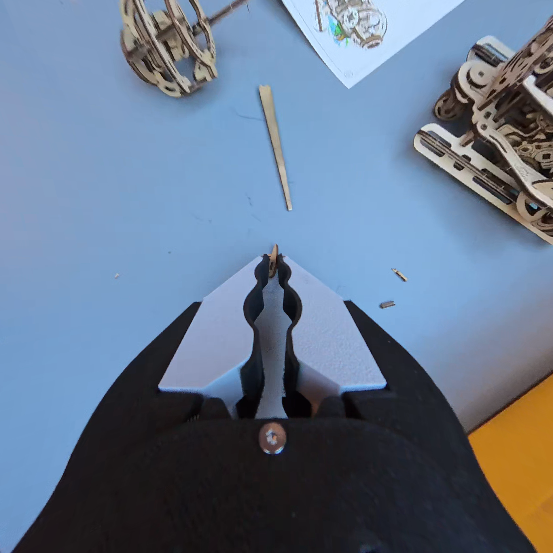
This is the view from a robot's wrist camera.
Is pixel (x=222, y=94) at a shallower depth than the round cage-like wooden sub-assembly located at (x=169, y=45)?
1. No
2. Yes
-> 1
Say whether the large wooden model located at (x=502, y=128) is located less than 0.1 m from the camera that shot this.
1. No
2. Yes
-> 1
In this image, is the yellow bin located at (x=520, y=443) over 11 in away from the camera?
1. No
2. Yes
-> 1
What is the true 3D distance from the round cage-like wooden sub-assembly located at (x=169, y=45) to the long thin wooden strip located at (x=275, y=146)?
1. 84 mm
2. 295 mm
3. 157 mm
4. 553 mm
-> 1
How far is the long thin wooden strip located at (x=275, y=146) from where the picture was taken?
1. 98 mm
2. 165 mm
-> 2
